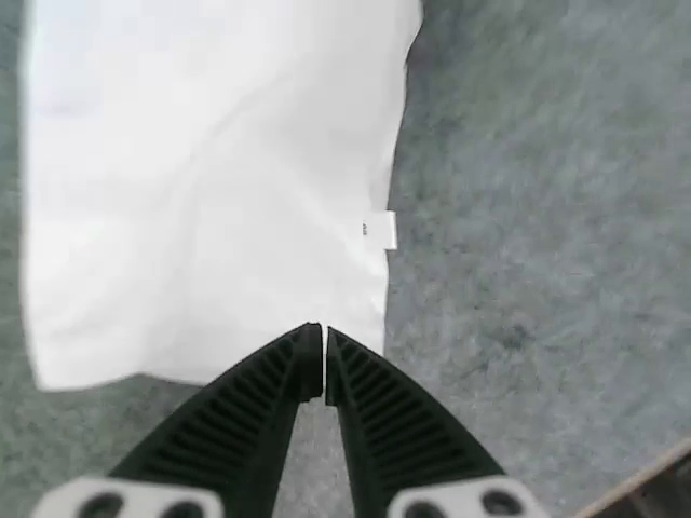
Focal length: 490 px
### distance from camera to the small label @ (378, 230)? Round it.
22 cm.

### Let me know whether the spot at pixel (22, 439) is farther from the camera than 9.9 cm.
Yes.

### Report the depth value at the spot at pixel (296, 296). Round it.
22 cm.

### camera to the spot at pixel (348, 31) distance pls
Round it.
20 cm.

### Give me the depth of the spot at pixel (38, 208). Round it.
20 cm.

### If I'm looking through this camera, how far away is the spot at pixel (212, 159)? Round it.
20 cm.

### Q: distance between the spot at pixel (666, 126) and the small label @ (378, 230)? Round it.
14 cm.

### From the camera, how far is the spot at pixel (58, 35)? Round it.
19 cm.

